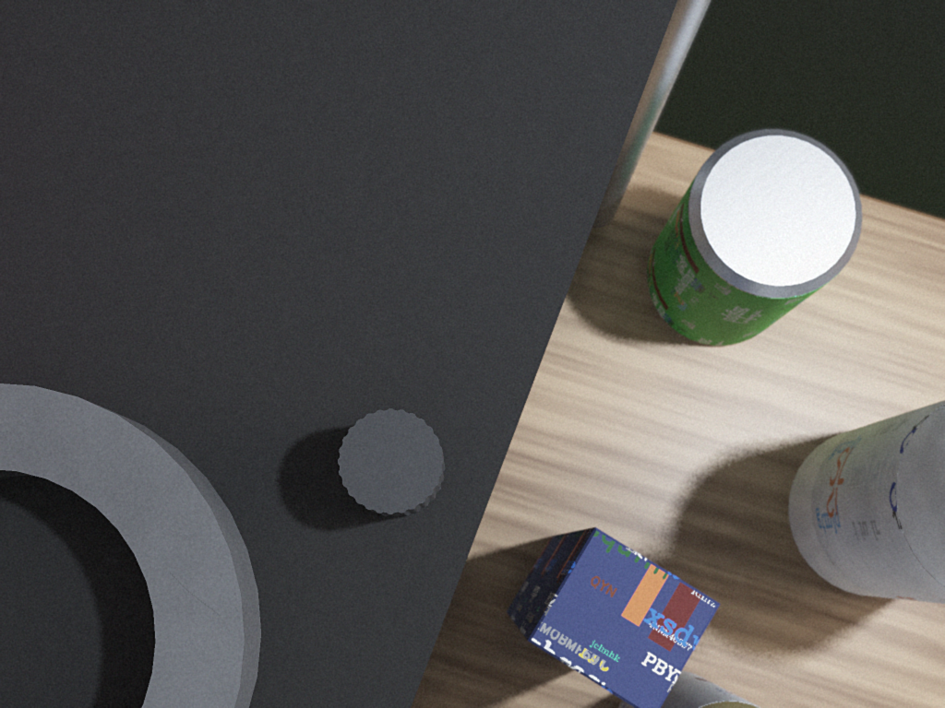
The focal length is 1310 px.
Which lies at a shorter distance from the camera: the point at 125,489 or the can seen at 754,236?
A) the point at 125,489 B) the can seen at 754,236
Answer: A)
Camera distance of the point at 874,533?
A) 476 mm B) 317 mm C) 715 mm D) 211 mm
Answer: A)
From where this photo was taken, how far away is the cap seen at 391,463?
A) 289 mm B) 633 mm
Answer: A)
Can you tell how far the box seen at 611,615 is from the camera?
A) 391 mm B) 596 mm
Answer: A)
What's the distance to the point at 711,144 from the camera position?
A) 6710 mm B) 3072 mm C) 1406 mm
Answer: C)
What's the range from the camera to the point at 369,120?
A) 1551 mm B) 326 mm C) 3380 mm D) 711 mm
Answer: B)
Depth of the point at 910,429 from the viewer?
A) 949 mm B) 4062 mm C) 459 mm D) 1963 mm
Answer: C)
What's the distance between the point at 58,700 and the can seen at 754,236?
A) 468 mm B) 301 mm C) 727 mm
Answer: B)
